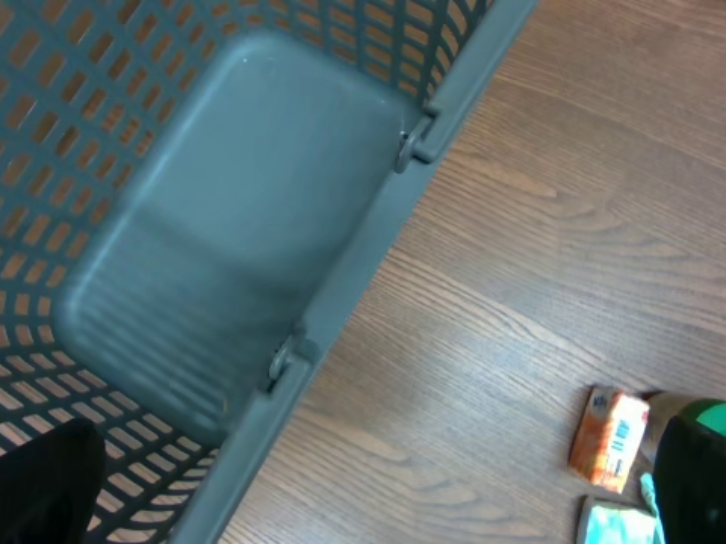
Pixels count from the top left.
The real-world distance between the spot at pixel <558, 206> and the spot at pixel <424, 383> is approximately 21 cm.
From the viewpoint of this photo, the spot at pixel <424, 383> is 45 cm away.
Looking through the camera, the spot at pixel <533, 192> is about 47 cm away.
Between the spot at pixel <47, 29> and the spot at pixel <558, 206>, the one that lies farther from the camera is the spot at pixel <558, 206>.
The spot at pixel <471, 230> lies at roughly 47 cm from the camera.
